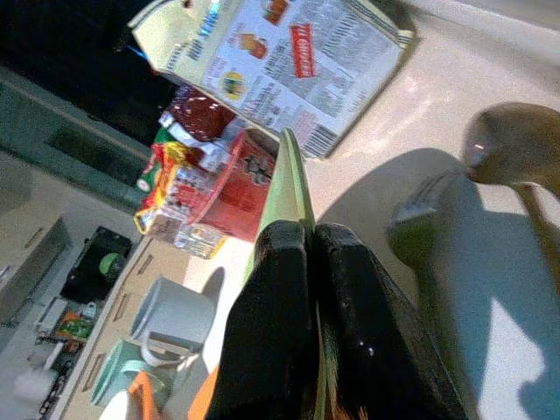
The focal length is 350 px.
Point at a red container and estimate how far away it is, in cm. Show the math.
Pixel: (232, 209)
Opposite edges: (221, 230), (252, 140)
Apparent size = √((252 − 221)² + (230 − 140)²) = 95 px
Actual size ≈ 10.7 cm
Distance from the camera = focal length × actual size ÷ apparent size = 350 × 10.7 ÷ 95 = 39.4 cm
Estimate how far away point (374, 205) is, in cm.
25.3
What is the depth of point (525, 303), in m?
0.135
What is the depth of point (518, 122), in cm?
17.1
